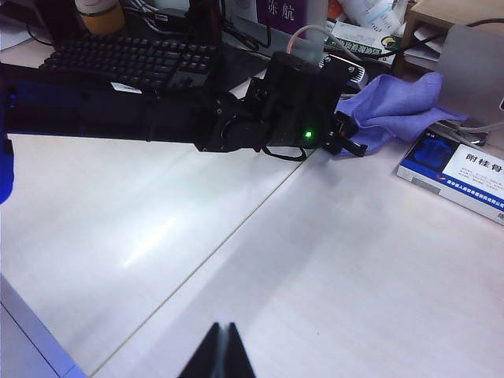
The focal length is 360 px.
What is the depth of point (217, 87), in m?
0.68
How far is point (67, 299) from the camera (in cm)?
43.5
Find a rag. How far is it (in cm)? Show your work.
Location: (402, 106)
Edge pixels: (385, 74), (414, 140)
Apparent span = √((414 − 385)² + (140 − 74)²) = 72 px
Real span ≈ 11.9 cm
Distance = focal length × real span / apparent span = 360 × 11.9 / 72 = 59.5 cm
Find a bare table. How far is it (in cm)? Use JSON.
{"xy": [354, 261], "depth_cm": 44.8}
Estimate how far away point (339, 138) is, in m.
0.51
